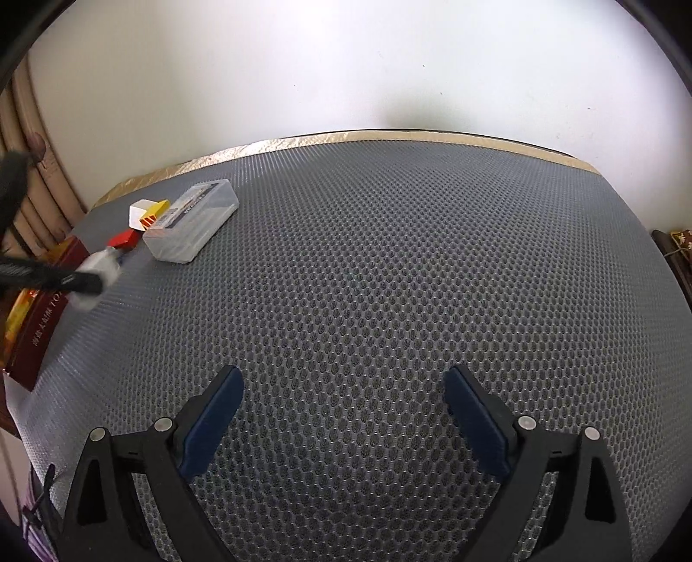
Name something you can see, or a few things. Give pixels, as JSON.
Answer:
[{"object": "case", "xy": [193, 221]}, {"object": "mat", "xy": [389, 260]}, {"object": "adapter", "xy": [102, 270]}]

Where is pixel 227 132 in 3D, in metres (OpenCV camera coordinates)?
(-0.217, -0.308, 0.400)

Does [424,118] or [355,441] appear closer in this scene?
[355,441]

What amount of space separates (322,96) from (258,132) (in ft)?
0.444

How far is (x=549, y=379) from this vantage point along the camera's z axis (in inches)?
3.69

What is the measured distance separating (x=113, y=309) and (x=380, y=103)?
0.444 metres

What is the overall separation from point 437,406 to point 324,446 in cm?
5.0

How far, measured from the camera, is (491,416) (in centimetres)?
6.7

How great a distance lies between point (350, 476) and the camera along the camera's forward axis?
0.284 ft

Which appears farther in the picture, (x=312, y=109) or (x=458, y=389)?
(x=312, y=109)

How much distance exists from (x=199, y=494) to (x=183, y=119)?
1.903 feet

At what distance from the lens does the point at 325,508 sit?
0.078 meters

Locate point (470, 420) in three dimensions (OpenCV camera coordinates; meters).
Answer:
(0.044, 0.043, 0.078)

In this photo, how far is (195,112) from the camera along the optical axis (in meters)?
0.358

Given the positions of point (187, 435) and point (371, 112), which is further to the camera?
point (371, 112)

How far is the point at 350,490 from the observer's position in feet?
0.271

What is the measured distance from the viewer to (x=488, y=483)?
0.238ft

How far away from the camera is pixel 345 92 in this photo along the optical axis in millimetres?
327
